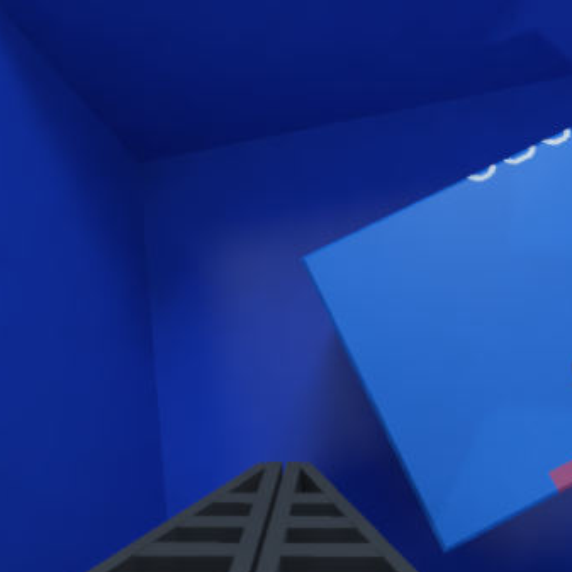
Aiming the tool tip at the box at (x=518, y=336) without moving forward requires four centimetres to the right and three centimetres up.
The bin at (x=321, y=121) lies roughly twelve centimetres from the fingertips.
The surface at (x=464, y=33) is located thirteen centimetres from the end effector's fingertips.
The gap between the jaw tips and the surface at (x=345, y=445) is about five centimetres.
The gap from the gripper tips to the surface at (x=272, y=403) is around six centimetres.
